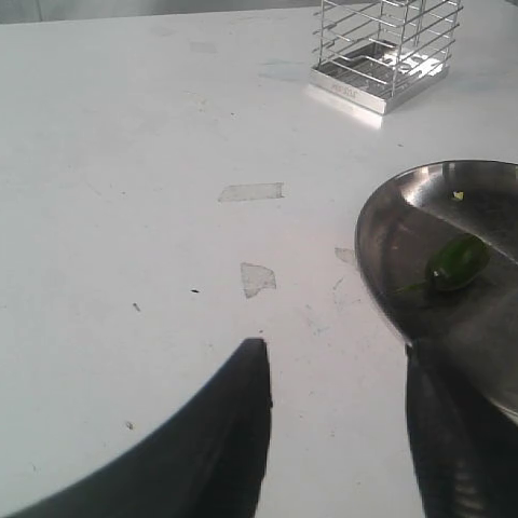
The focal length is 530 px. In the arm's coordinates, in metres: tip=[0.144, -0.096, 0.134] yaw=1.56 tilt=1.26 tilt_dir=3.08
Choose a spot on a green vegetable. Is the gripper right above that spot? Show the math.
Green vegetable: at (455, 264)
Going straight down, the gripper lands: below the image
Error right in the image: about 0.097 m
Error up in the image: about 0.181 m
Image right, in the arm's axes = (cos(yaw), sin(yaw)) = (cos(1.56), sin(1.56)) = (0.011, 1.000)
Image up, in the arm's axes = (-sin(yaw), cos(yaw)) = (-1.000, 0.011)
Move = error right * image right + error up * image up = 0.097 * (0.011, 1.000) + 0.181 * (-1.000, 0.011) = (-0.180, 0.099) m
Target = tip + move = (0.144, -0.096) + (-0.180, 0.099) = (-0.036, 0.003) m
Distance to move = sqrt((-0.180)^2 + 0.099^2) = 0.205 m
Lined up (within 0.02 m)? 0.205 >= 0.02, so no
